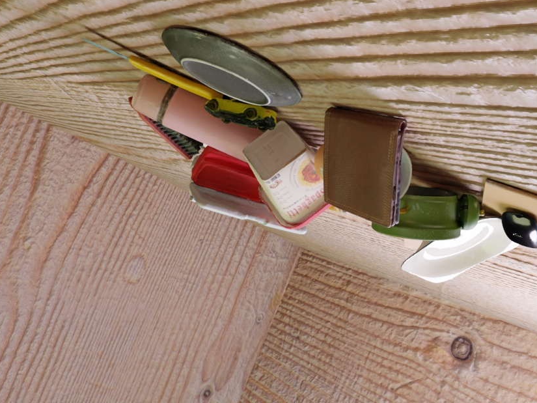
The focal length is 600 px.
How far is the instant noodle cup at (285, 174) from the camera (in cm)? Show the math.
Edges: (268, 130), (308, 223)
Actual size across the view ≈ 14.6 cm
Apparent size = sqrt((308 - 268)^2 + (223 - 130)^2) = 101 px
Depth = focal length * actual size / apparent size = 600 * 14.6 / 101 = 86.7 cm
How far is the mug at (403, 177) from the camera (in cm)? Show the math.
Edges: (316, 151), (411, 176)
Actual size across the view ≈ 12.7 cm
Apparent size = sqrt((411 - 316)^2 + (176 - 151)^2) = 98 px
Depth = focal length * actual size / apparent size = 600 * 12.7 / 98 = 77.8 cm
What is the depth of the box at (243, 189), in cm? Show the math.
Edges: (190, 184), (306, 228)
Actual size across the view ≈ 19.9 cm
Apparent size = sqrt((306 - 190)^2 + (228 - 184)^2) = 124 px
Depth = focal length * actual size / apparent size = 600 * 19.9 / 124 = 96.3 cm
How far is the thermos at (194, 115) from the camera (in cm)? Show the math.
Edges: (135, 91), (252, 142)
Actual size across the view ≈ 19.4 cm
Apparent size = sqrt((252 - 135)^2 + (142 - 91)^2) = 128 px
Depth = focal length * actual size / apparent size = 600 * 19.4 / 128 = 90.9 cm
